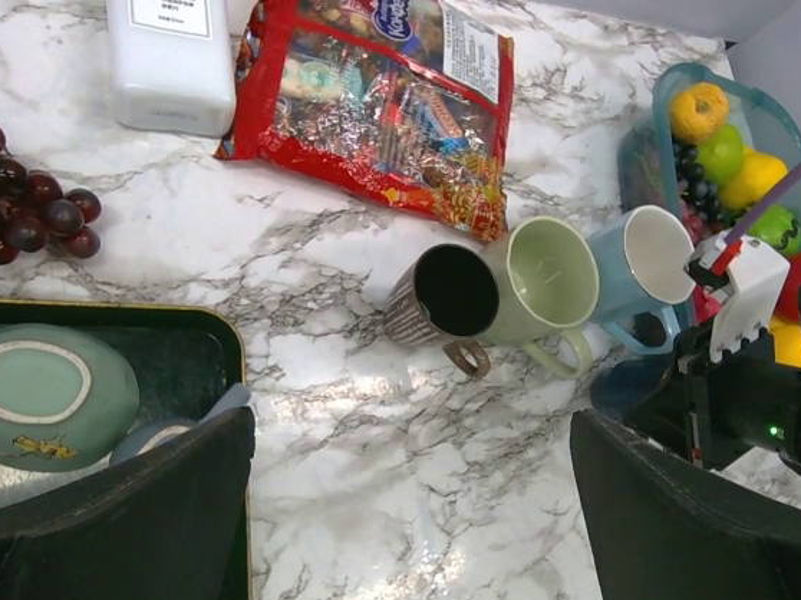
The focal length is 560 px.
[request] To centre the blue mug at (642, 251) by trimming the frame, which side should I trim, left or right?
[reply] Left.
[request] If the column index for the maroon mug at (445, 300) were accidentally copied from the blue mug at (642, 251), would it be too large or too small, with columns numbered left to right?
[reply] Too large.
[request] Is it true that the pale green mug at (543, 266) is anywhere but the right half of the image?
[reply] No.
